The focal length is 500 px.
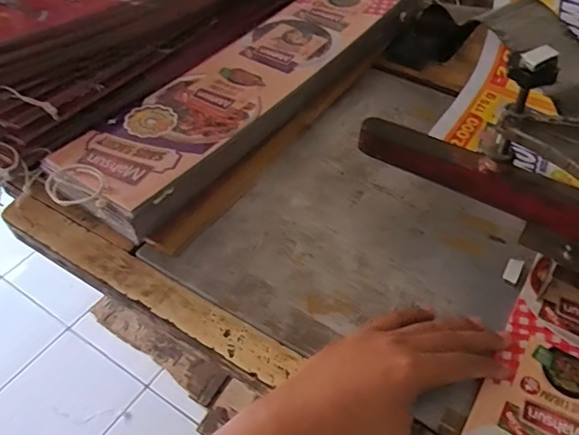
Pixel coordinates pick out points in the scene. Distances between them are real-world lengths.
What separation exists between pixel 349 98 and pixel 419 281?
28.2 cm

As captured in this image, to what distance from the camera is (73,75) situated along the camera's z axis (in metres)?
0.553

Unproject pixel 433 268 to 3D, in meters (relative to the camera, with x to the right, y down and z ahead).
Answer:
(0.133, 0.047, 0.456)

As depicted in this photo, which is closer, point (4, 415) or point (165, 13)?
point (165, 13)

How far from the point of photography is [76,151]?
20.65 inches

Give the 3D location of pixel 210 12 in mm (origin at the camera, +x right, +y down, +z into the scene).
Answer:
(-102, -271, 673)

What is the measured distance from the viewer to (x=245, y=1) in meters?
0.714

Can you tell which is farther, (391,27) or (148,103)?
(391,27)

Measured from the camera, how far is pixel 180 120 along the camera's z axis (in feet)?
1.770

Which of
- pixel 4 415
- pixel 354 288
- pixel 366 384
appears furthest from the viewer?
pixel 4 415

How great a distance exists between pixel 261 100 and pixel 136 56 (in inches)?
6.49

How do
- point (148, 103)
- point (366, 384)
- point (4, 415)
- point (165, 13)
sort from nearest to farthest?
point (366, 384) < point (148, 103) < point (165, 13) < point (4, 415)

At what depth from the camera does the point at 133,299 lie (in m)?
0.454

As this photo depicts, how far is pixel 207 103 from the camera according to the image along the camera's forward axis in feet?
1.822

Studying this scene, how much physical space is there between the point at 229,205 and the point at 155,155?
87mm

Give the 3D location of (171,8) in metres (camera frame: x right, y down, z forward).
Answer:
(-0.141, -0.253, 0.622)

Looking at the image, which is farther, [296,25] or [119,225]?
[296,25]

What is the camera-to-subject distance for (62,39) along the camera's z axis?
1.795ft

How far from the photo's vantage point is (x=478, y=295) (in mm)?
437

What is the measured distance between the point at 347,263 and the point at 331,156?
0.474 feet

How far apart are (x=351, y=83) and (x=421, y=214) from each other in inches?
9.22

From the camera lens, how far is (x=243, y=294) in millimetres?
445
